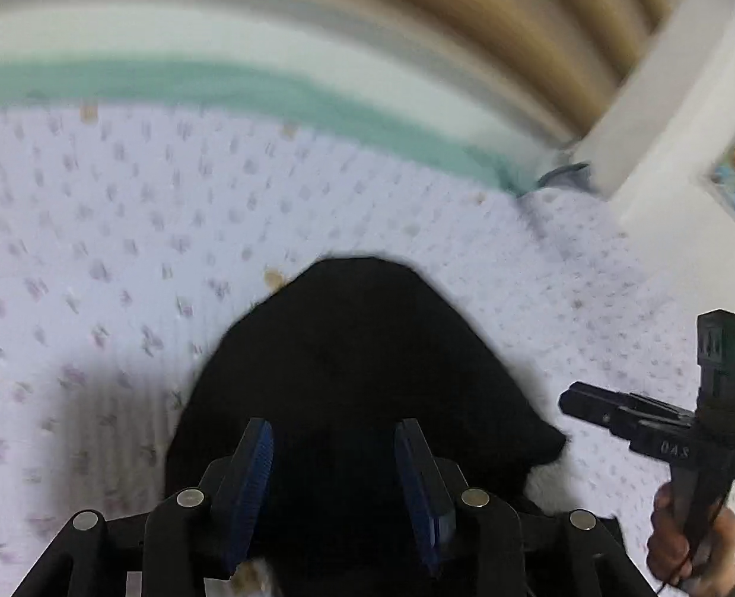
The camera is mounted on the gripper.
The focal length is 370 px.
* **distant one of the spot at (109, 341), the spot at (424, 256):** The spot at (424, 256).
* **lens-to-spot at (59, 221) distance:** 21cm.
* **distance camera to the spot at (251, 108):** 41cm.
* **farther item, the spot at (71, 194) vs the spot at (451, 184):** The spot at (451, 184).
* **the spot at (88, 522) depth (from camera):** 6cm.
